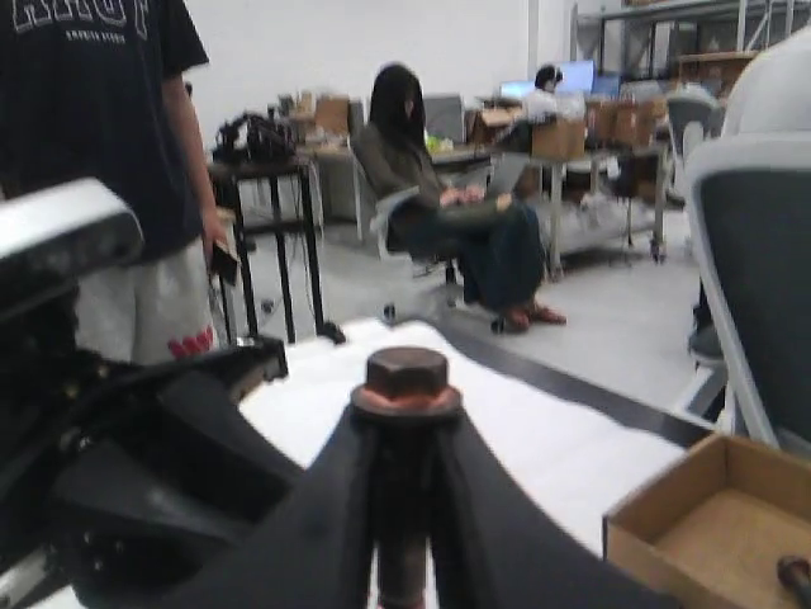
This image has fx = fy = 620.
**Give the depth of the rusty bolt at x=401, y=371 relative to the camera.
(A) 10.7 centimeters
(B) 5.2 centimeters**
A

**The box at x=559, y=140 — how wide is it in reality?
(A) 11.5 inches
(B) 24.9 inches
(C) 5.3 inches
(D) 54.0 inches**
A

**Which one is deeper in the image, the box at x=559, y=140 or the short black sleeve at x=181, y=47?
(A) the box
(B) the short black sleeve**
A

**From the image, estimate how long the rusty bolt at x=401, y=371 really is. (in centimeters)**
1.5 centimeters

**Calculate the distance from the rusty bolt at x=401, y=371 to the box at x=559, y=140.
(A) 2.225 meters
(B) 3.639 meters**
B

